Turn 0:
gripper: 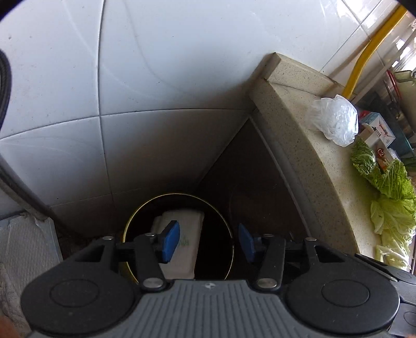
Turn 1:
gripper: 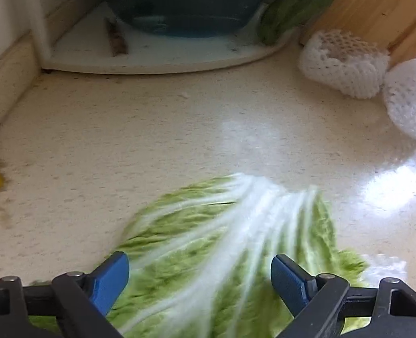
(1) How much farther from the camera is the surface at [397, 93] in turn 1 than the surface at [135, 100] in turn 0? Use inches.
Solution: 2.4 inches
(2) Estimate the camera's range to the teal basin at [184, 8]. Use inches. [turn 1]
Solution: 10.1 inches
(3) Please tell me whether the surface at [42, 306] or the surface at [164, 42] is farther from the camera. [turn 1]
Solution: the surface at [164, 42]
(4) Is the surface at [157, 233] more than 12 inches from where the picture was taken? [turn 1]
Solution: no
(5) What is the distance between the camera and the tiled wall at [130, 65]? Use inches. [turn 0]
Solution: 6.2 inches
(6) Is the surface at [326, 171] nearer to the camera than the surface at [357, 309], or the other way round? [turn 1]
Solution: the surface at [357, 309]
